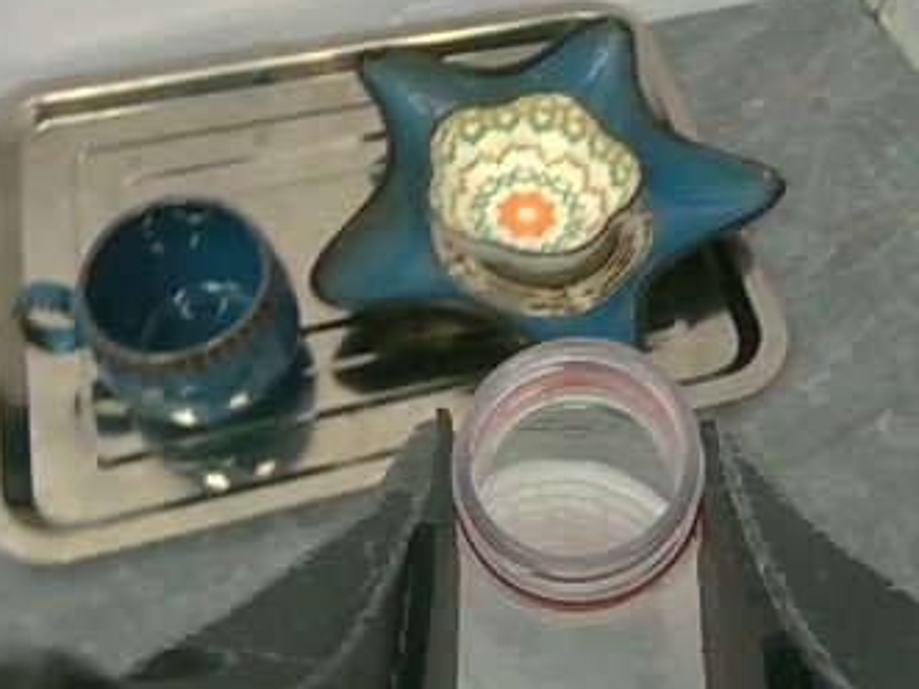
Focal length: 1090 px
**Question:** Horizontally in the photo, is the path from the dark blue ceramic cup to the blue star-shaped dish at x=698, y=190 to the right or to the left?
**Answer:** Right

**Question:** In screen terms, is the dark blue ceramic cup up or down from the blue star-shaped dish at x=698, y=190?
**Answer:** Down

**Question:** Does the dark blue ceramic cup have a width above 0.043 m?
**Answer:** Yep

**Question:** where is the dark blue ceramic cup at x=179, y=312 relative to the silver metal tray at x=12, y=187 in camera left/right, up/down, forward/back terms?
**Answer:** Right by 0.096 m; down by 0.059 m; back by 0.040 m

